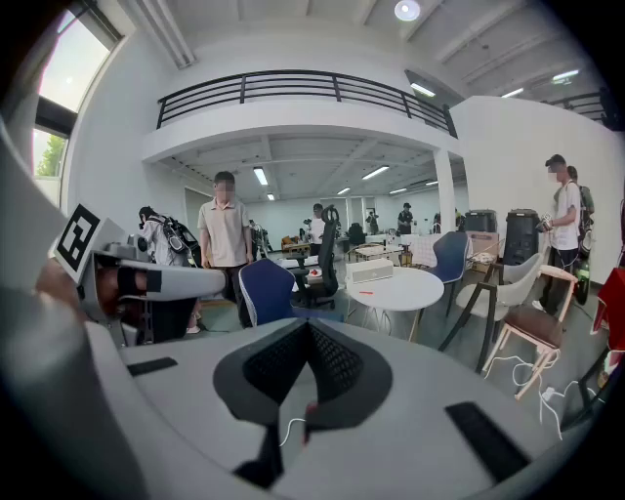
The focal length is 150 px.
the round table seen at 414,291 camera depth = 0.57 m
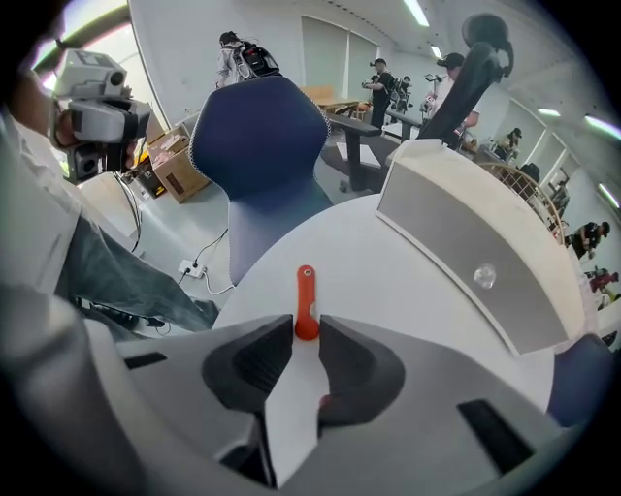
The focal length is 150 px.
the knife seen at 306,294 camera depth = 0.12 m
